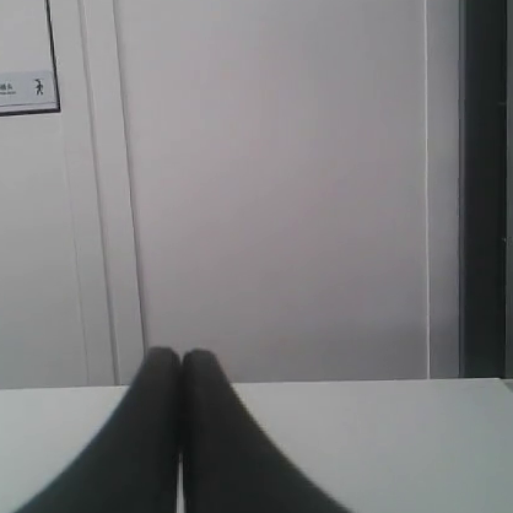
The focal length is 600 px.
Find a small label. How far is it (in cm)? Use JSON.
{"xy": [17, 88], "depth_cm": 93.5}
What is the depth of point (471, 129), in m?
0.87
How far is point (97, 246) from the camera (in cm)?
96.8
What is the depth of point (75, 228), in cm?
96.8
